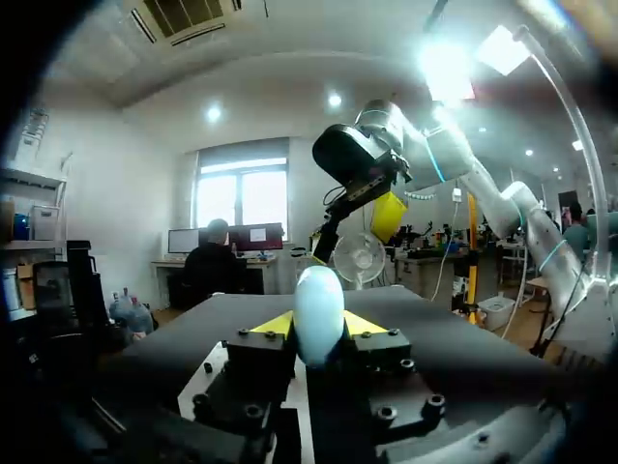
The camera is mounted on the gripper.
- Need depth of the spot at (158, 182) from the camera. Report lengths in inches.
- 91.3 inches
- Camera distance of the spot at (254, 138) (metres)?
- 2.758 metres
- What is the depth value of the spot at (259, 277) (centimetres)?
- 209.5 centimetres
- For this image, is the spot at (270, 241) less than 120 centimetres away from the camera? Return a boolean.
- false
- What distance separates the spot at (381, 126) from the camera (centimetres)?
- 26.6 centimetres
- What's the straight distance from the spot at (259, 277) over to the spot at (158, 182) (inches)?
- 82.6 inches
